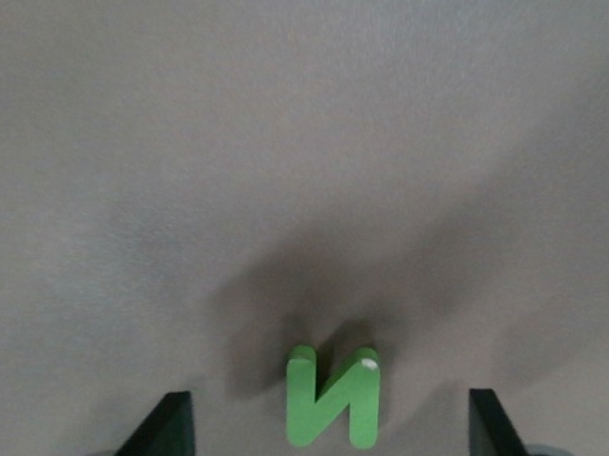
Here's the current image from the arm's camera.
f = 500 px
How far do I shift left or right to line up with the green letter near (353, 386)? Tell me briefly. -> 0.8 cm to the right, approximately.
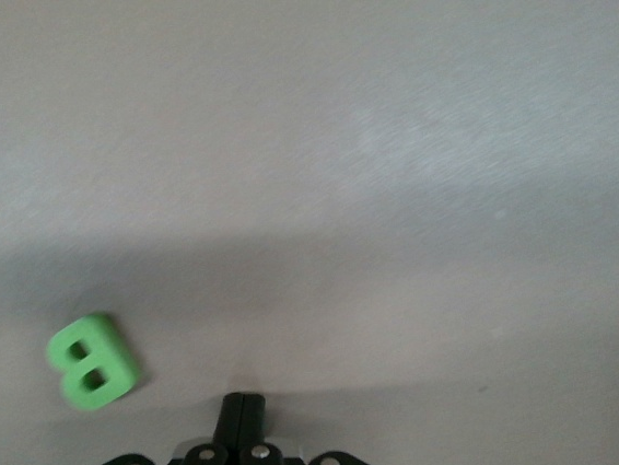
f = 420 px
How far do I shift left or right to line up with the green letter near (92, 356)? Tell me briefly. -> 5.3 cm to the left, approximately.
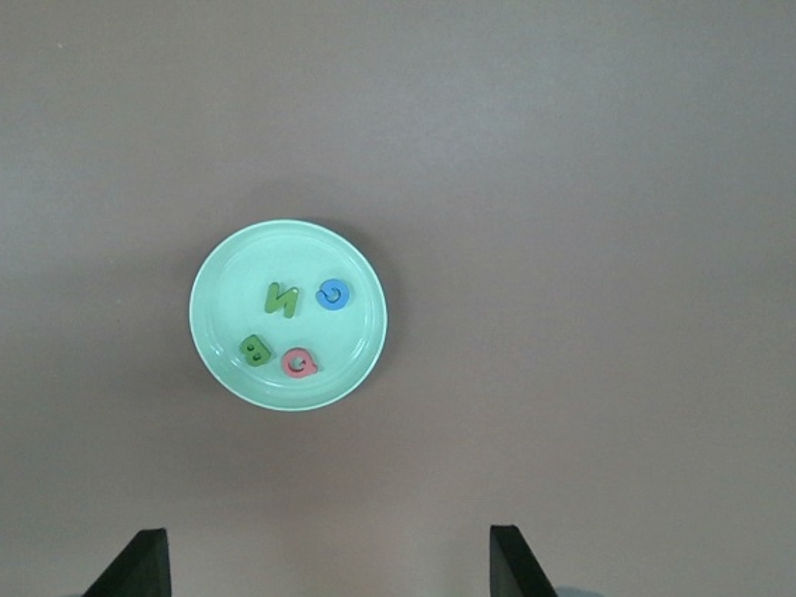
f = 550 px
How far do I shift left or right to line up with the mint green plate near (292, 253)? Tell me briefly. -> 5.9 cm to the left, approximately.
